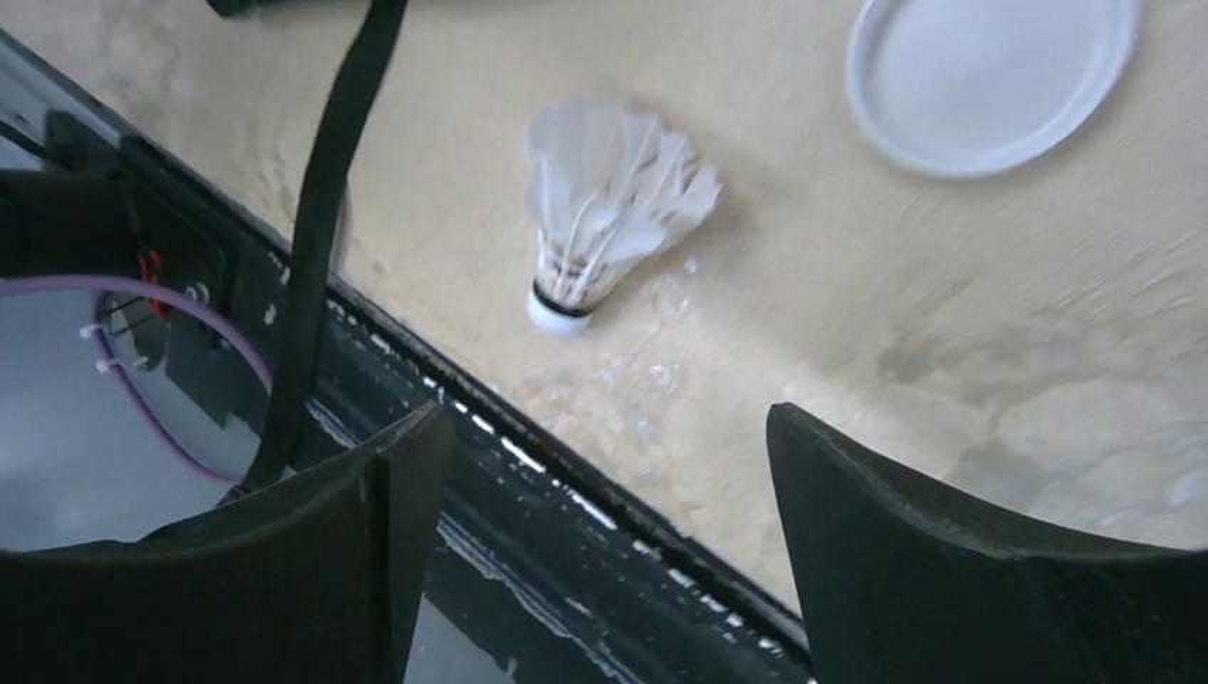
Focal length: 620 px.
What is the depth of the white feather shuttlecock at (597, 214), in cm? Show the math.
Actual size ≈ 6.0 cm
Opposite edges: (526, 134), (639, 261)
Size in pixels = √((639 - 526)² + (261 - 134)²) = 170 px
Distance = focal length · actual size / size in pixels = 620 · 6.0 / 170 = 21.9 cm
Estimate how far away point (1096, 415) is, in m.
0.178
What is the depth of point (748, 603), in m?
0.242
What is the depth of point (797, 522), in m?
0.125
